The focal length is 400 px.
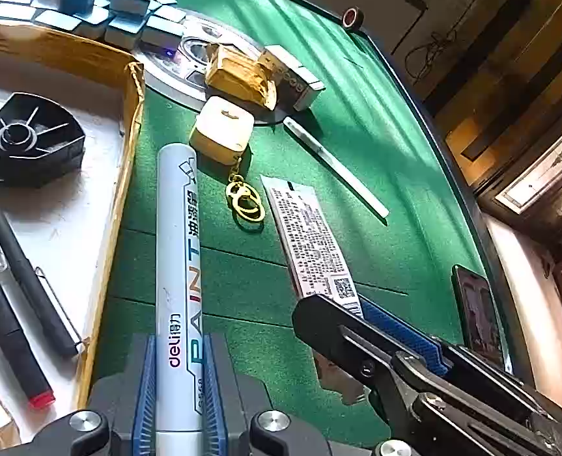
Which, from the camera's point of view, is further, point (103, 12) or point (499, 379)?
point (103, 12)

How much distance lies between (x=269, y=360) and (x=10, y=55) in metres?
0.290

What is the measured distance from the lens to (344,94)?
21.55 inches

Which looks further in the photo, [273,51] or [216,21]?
[216,21]

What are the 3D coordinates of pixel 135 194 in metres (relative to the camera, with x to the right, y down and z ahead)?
(-0.097, -0.023, 0.255)

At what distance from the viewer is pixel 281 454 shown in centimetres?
7.1

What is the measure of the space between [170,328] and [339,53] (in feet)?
2.156

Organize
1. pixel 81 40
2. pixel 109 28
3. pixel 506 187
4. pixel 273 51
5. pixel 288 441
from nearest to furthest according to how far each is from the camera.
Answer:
pixel 288 441, pixel 81 40, pixel 109 28, pixel 273 51, pixel 506 187

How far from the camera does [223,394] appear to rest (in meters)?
0.087

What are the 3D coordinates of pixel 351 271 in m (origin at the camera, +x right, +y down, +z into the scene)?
(0.060, 0.036, 0.333)

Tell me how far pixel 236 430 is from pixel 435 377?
0.067 metres

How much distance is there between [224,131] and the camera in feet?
1.039

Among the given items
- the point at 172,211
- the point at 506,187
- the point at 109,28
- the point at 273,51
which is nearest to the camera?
the point at 172,211

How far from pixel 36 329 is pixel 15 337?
0.020m

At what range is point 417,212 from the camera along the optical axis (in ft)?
1.510

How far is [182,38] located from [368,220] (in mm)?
283

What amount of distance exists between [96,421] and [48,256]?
0.148 metres

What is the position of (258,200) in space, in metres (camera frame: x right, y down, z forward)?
(-0.018, -0.022, 0.314)

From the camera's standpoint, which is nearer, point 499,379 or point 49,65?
point 499,379

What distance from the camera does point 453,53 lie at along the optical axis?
1593mm

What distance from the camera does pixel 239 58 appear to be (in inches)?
15.00

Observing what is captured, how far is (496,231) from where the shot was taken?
275.0cm

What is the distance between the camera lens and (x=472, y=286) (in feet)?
1.383
